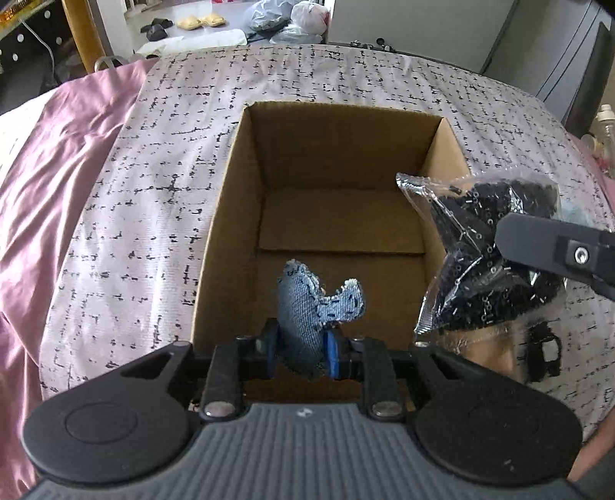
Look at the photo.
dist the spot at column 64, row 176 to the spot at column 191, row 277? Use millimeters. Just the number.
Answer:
262
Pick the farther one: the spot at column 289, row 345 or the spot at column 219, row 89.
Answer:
spot at column 219, row 89
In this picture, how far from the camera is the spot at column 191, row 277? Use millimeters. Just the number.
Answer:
219
